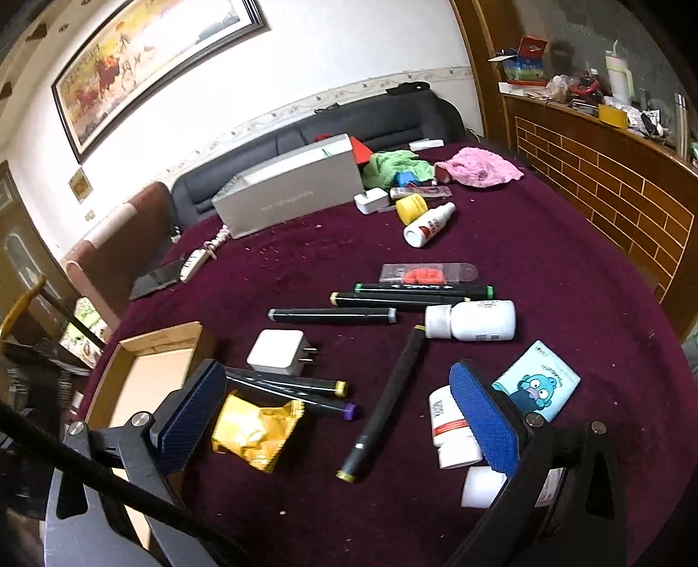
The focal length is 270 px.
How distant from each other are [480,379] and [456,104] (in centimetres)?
184.8

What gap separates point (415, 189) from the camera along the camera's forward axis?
0.417m

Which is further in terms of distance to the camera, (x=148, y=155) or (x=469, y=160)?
(x=148, y=155)

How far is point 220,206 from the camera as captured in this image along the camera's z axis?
0.468 metres

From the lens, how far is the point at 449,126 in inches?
46.10

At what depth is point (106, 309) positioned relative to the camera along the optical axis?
3.347 feet

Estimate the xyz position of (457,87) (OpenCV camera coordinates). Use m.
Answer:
(0.765, -1.254, 1.212)

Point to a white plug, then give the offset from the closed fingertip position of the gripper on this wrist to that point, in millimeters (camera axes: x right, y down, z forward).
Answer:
(277, 351), offset (-56, 24, 115)

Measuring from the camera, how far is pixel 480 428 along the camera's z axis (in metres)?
0.074

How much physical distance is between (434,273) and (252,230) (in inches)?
14.63

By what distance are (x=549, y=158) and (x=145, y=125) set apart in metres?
2.288

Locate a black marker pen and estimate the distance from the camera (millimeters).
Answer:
(384, 406), 185 millimeters

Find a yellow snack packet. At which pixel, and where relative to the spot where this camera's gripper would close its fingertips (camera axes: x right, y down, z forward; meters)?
(253,430), offset (-0.066, 0.076, 0.054)

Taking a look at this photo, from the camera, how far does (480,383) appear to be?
0.268 feet

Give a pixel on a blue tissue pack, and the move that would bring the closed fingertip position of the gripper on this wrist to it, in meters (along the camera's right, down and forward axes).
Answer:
(541, 386), offset (0.146, 0.035, 0.011)

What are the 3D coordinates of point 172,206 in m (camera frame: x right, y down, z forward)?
(-1.063, -0.524, 1.460)

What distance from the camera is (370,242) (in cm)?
36.7

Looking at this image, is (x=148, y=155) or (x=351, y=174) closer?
(x=351, y=174)

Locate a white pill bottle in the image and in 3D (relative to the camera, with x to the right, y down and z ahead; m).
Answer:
[447, 430], at (0.070, 0.090, 0.141)

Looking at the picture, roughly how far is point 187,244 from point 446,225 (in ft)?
1.952

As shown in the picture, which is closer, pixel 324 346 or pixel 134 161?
pixel 324 346

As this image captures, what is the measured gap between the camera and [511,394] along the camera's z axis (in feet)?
0.487
